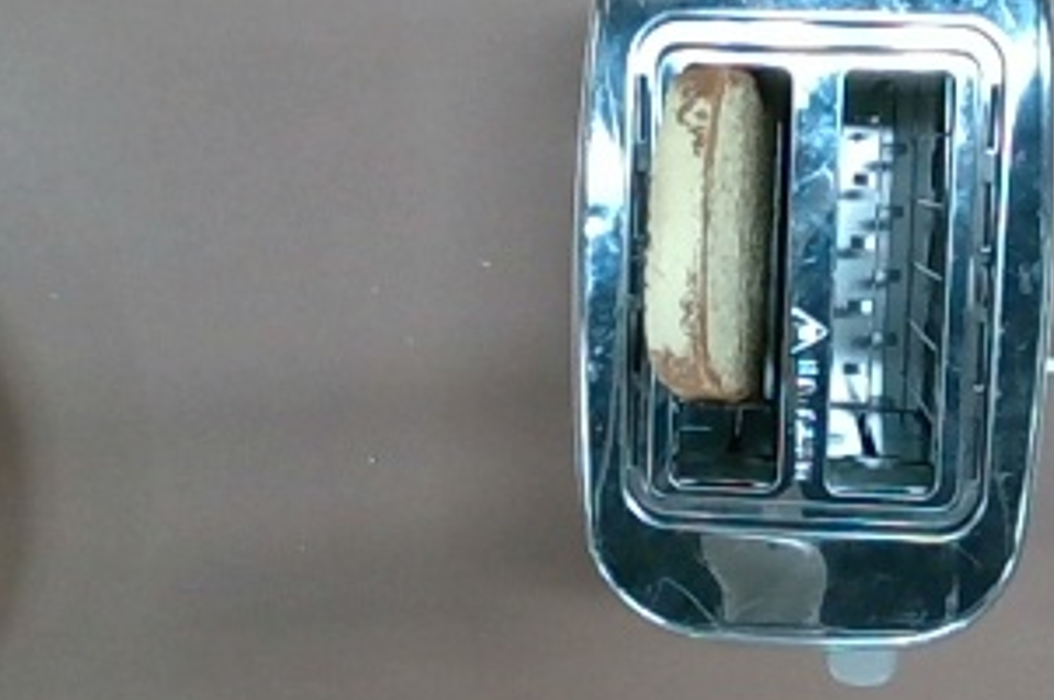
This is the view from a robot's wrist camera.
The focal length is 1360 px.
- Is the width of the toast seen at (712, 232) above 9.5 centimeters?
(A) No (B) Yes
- (A) No
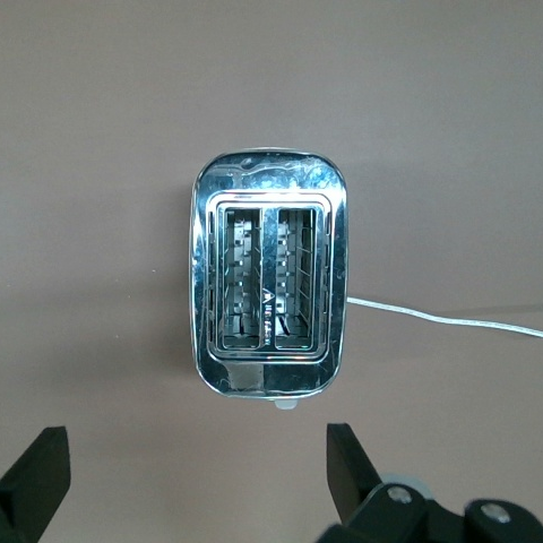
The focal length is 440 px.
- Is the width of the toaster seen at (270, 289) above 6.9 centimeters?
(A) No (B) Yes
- (B) Yes
